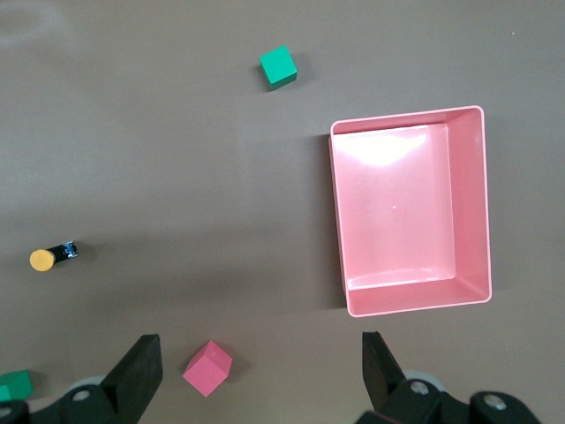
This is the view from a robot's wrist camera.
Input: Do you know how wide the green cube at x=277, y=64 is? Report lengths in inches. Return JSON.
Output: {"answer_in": 2.0}
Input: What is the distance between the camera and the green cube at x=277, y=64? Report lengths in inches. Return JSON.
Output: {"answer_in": 22.4}
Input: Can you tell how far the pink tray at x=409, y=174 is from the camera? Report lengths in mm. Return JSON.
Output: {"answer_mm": 636}
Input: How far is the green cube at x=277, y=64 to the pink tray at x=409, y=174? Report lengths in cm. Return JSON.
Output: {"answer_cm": 30.9}
